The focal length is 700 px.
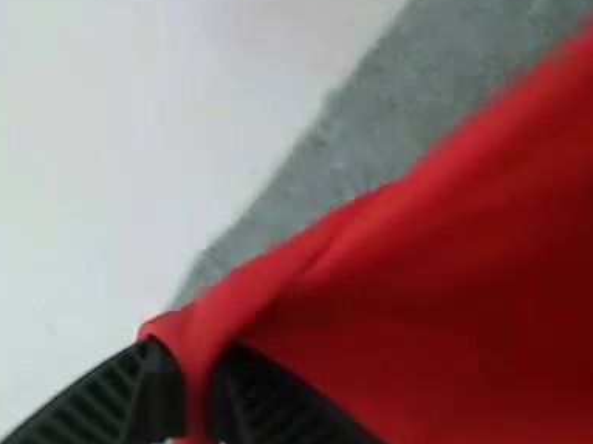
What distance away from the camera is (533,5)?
0.947 ft

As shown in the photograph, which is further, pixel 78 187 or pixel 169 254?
pixel 169 254

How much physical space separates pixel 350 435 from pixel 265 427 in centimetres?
1.3

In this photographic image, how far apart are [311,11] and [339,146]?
0.06 meters

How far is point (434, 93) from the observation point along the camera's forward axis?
0.31 metres

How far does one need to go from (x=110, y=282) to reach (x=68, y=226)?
47mm

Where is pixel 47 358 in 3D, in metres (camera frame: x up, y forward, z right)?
(-0.074, 0.367, -0.134)

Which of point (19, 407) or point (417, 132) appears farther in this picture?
point (19, 407)

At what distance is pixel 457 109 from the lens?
299 millimetres

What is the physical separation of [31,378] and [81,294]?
0.06m

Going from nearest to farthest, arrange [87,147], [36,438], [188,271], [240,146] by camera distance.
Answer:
[36,438], [87,147], [240,146], [188,271]

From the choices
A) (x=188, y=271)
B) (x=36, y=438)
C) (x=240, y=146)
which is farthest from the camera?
(x=188, y=271)

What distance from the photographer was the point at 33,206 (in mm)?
301

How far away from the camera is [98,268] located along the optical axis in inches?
13.56

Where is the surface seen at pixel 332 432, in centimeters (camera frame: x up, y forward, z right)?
(-3.1, 10.2, 0.5)

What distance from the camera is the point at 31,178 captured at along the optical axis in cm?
29.2

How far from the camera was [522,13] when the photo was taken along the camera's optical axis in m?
0.29

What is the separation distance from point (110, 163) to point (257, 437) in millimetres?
226

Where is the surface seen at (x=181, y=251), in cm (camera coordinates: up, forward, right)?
(-1.6, 36.5, -6.0)

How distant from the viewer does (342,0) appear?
0.31 m

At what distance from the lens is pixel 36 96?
0.27 metres

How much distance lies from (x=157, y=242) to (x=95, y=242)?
33mm
